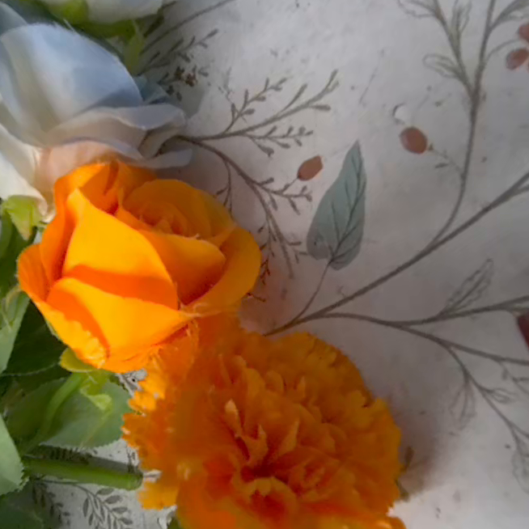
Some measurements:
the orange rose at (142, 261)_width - 5.8 centimeters
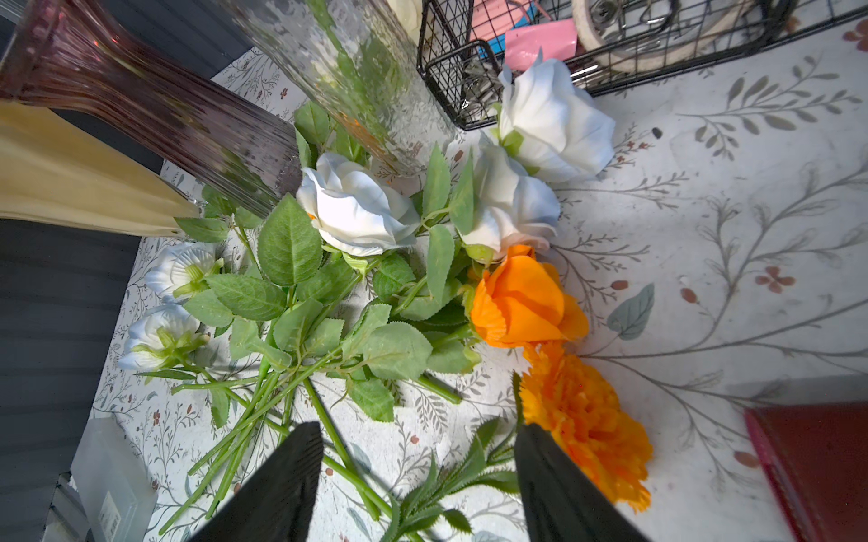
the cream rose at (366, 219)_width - 4.8 centimeters
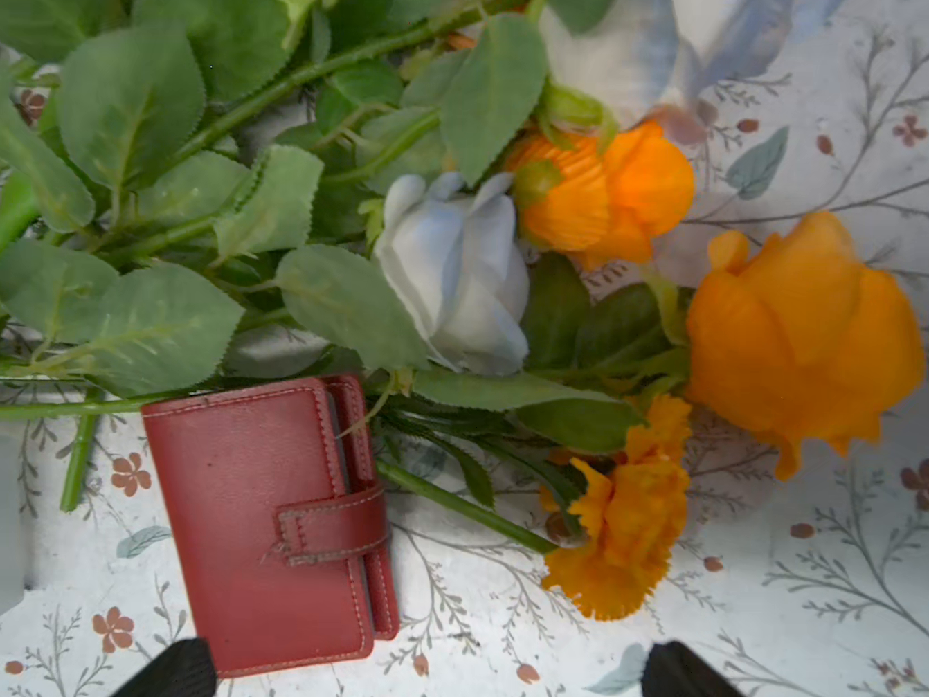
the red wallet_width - 7.9 centimeters
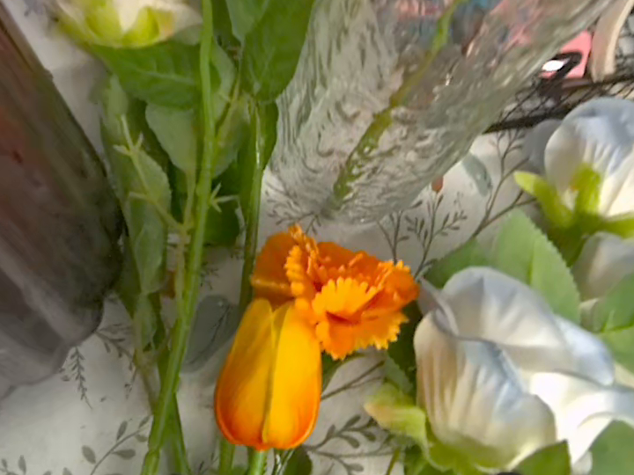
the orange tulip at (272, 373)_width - 3.2 centimeters
